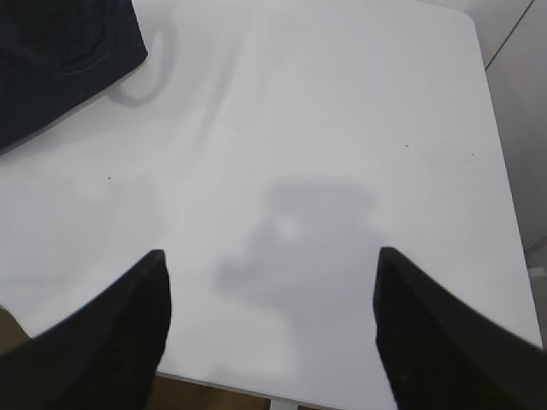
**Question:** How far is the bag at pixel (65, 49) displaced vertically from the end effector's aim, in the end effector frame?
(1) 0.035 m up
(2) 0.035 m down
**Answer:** 1

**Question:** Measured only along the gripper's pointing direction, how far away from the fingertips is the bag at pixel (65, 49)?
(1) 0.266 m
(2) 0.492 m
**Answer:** 1

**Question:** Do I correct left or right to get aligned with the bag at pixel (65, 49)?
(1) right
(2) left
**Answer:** 2

